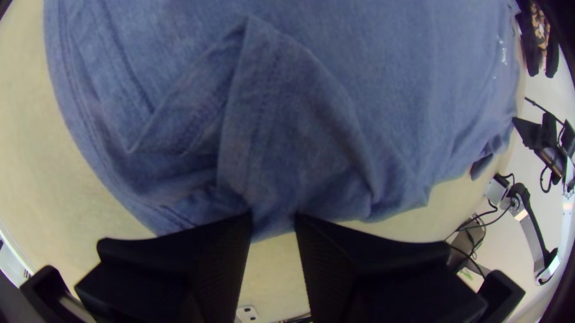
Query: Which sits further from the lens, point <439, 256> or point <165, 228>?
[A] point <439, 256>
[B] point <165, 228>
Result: B
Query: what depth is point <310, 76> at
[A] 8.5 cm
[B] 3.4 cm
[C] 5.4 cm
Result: A
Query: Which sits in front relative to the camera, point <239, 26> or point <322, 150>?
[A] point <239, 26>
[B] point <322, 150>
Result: A
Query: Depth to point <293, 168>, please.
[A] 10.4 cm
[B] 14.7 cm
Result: A
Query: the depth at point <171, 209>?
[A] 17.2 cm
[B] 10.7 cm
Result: B
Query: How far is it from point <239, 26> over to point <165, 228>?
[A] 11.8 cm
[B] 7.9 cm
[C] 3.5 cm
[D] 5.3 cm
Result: A
